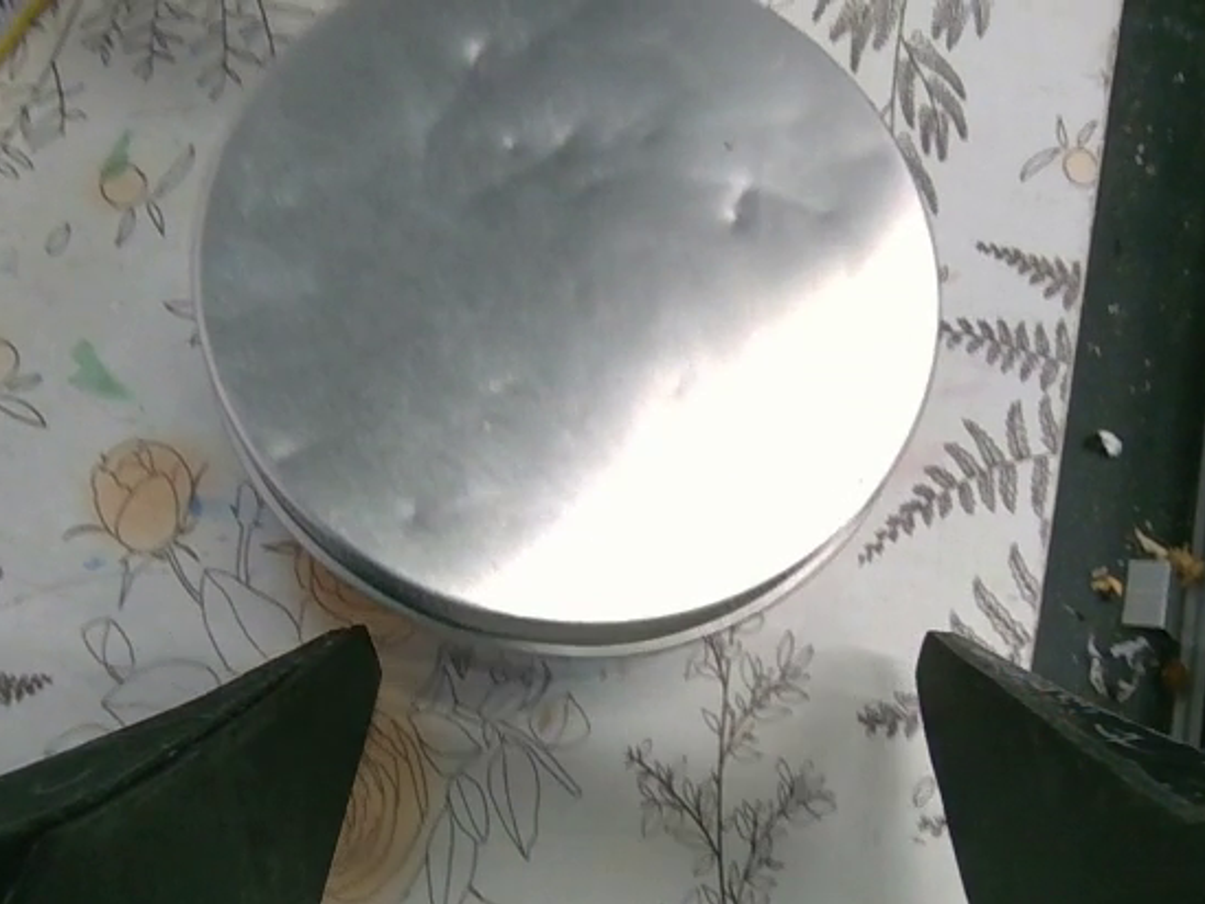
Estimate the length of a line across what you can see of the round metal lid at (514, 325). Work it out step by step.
True span ≈ 8.0 cm
Opposite edges: (203, 325), (933, 325)
Span in pixels = 933 - 203 = 730 px
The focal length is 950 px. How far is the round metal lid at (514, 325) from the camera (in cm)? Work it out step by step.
Distance from the camera = focal length · true span / span in pixels = 950 · 8.0 / 730 = 10.4 cm
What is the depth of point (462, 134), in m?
0.105
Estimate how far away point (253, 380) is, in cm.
9.8
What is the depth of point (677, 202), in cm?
10.7
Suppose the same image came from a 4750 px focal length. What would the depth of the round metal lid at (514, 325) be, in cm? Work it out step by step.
Distance from the camera = focal length · true span / span in pixels = 4750 · 8.0 / 730 = 52.1 cm
